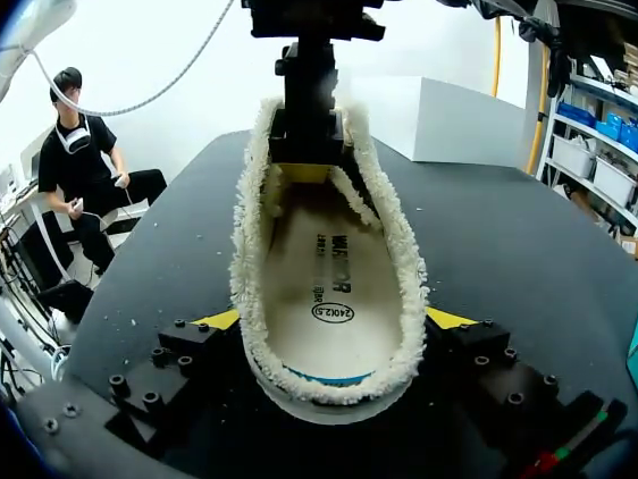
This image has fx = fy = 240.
Distance, point (x=337, y=262) to point (x=461, y=149)? (in m)
0.369 m
Say which is more distant from the camera: point (x=367, y=69) or the insole located at (x=329, y=286).
Point (x=367, y=69)
Find the real distance, not the image one, between point (x=446, y=293) and the insole located at (x=329, y=286). (in m)
0.080 m
Please estimate how far point (x=204, y=215) lies from point (x=170, y=74). (in m)
1.546 m
How far back from the lens is point (x=170, y=74)? (in m)
1.030 m
